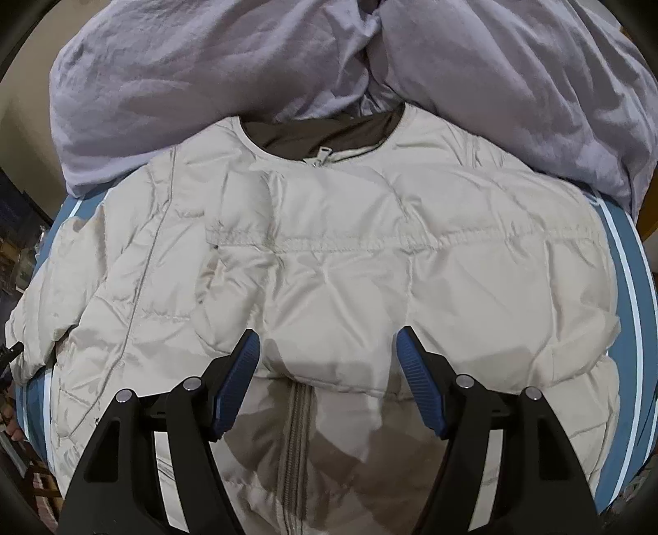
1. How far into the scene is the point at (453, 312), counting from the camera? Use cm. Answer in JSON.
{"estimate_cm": 12.3}
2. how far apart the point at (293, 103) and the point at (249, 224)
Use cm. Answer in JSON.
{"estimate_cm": 18.0}
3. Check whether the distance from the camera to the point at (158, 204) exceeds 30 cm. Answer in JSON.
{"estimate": false}
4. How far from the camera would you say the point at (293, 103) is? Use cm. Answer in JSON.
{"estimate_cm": 24.3}
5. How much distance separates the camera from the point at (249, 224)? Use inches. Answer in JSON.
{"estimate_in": 6.3}
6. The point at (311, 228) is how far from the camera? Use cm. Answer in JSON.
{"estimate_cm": 16.3}
